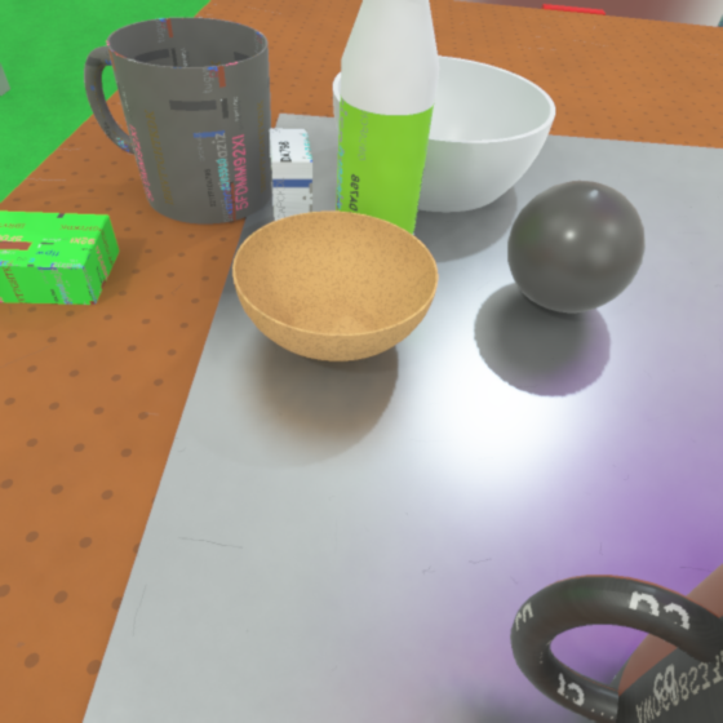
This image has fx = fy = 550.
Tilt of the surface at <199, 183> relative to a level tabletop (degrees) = 88
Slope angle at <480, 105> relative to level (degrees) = 74
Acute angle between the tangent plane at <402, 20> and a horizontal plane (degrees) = 71
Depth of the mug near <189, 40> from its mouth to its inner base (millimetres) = 84
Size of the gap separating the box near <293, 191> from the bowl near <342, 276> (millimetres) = 23
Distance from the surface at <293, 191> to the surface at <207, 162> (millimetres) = 55
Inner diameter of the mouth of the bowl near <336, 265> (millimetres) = 91
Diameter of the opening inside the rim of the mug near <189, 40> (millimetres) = 83
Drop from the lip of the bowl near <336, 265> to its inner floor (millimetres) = 37
